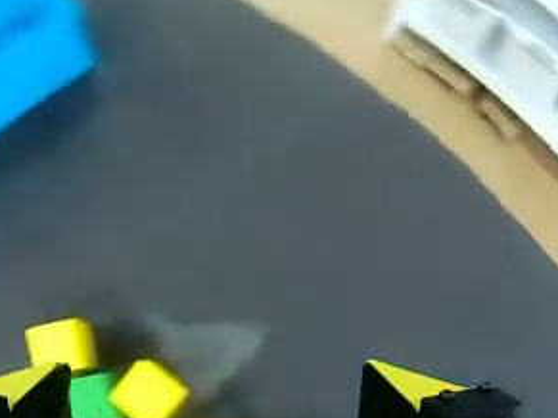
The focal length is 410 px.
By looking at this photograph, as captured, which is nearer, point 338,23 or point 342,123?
point 342,123

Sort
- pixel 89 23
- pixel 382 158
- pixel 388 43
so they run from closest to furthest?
pixel 382 158, pixel 89 23, pixel 388 43

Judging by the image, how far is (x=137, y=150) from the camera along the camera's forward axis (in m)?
0.288

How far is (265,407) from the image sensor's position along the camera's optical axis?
224 mm

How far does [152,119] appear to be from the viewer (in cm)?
30.0

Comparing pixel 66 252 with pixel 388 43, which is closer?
pixel 66 252

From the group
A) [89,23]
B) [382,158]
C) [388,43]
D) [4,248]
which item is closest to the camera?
[4,248]

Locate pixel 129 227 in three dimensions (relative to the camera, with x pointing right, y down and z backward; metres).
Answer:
(-0.101, 0.012, -0.263)

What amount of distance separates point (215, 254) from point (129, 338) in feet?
0.257

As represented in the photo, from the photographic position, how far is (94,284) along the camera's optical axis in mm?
244

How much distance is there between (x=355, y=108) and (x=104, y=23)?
253 millimetres

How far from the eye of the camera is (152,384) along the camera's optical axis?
19.5cm

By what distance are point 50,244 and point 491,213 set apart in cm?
33.6

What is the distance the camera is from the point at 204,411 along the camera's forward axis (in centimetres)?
21.9

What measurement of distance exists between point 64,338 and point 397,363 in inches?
8.14

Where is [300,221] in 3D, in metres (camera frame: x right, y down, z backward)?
(0.014, 0.008, -0.277)

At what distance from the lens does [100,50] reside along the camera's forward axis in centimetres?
32.8

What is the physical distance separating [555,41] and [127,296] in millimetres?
1381

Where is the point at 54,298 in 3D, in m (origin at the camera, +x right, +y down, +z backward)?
(-0.148, 0.059, -0.236)

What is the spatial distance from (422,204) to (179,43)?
0.248 meters

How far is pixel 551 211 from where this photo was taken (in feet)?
3.816

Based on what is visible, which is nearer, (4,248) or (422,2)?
(4,248)

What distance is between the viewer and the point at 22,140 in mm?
282
